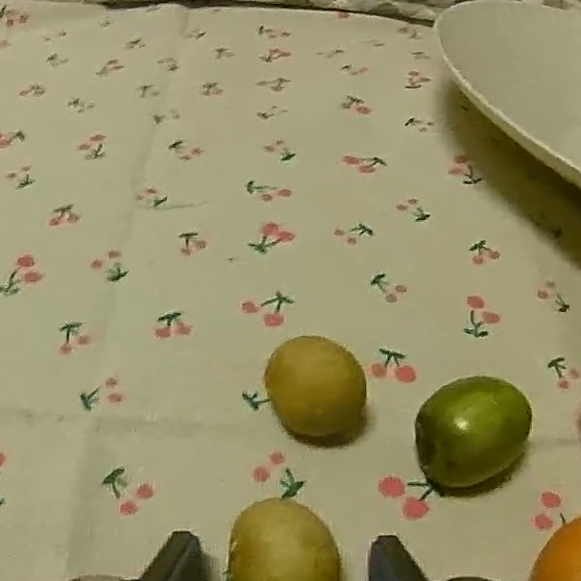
Tell me the width of the yellow fruit near [314, 380] in the real world. In cm, please. Return JSON.
=> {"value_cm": 2.6}
Estimate depth: the yellow fruit near [314, 380]. In cm, please. Return JSON.
=> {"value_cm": 18.1}
